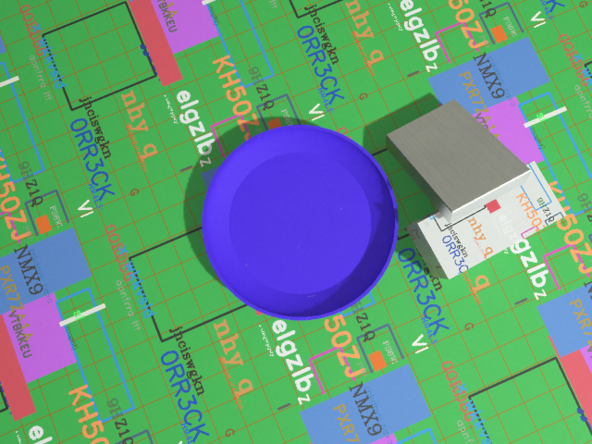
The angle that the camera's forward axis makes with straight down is 5 degrees.
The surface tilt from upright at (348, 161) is 59 degrees.
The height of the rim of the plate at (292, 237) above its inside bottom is 0.4 inches.
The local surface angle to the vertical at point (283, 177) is 90 degrees.
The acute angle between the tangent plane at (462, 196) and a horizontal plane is 27 degrees.
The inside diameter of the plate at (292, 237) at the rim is 5.0 inches.
